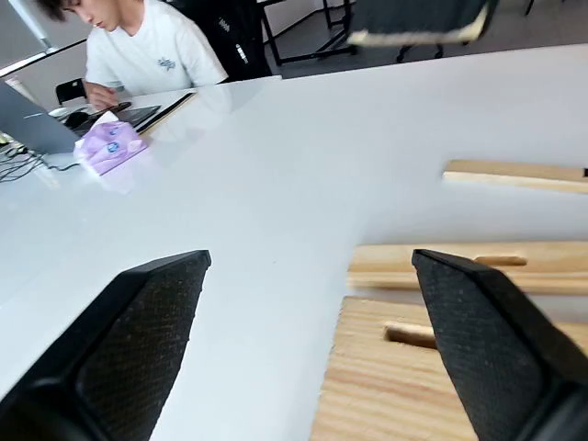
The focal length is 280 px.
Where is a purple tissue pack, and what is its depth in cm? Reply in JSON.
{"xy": [111, 141], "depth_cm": 56.1}
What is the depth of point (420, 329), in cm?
18.1
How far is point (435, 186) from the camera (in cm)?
29.4
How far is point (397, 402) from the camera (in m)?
0.157
